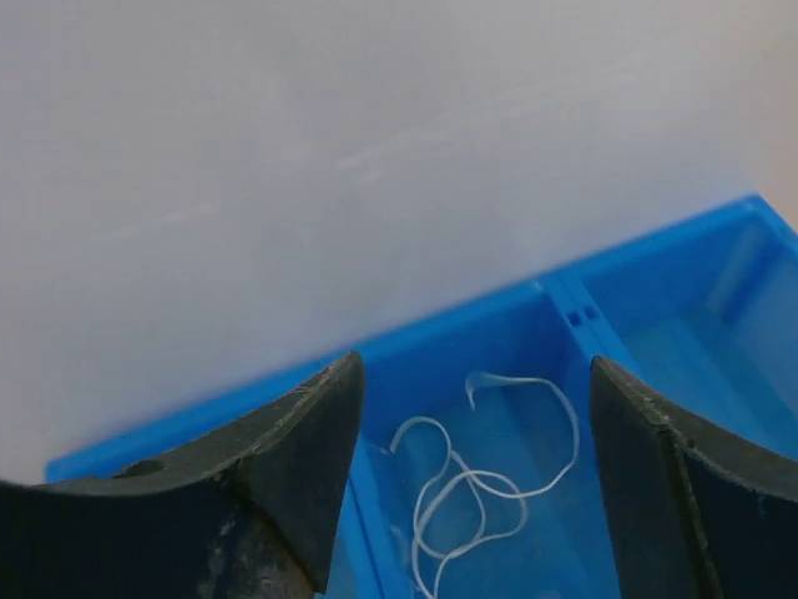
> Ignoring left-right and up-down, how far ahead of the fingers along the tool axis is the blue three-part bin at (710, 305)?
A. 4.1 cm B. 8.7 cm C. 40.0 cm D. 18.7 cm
D
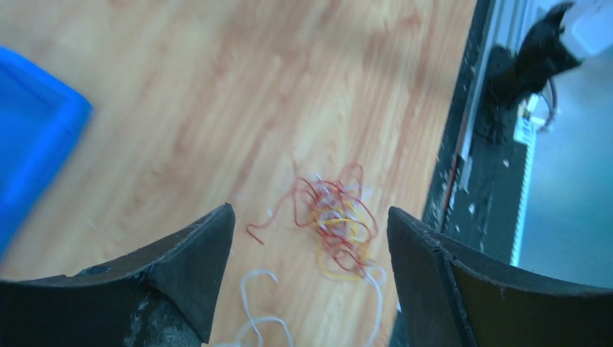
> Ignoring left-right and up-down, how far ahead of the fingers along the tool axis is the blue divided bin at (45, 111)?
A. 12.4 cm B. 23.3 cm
B
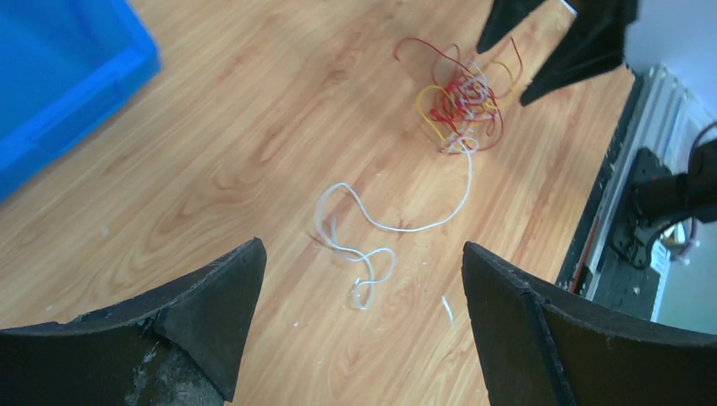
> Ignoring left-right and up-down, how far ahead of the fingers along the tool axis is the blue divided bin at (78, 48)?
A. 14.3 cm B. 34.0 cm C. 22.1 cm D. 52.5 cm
C
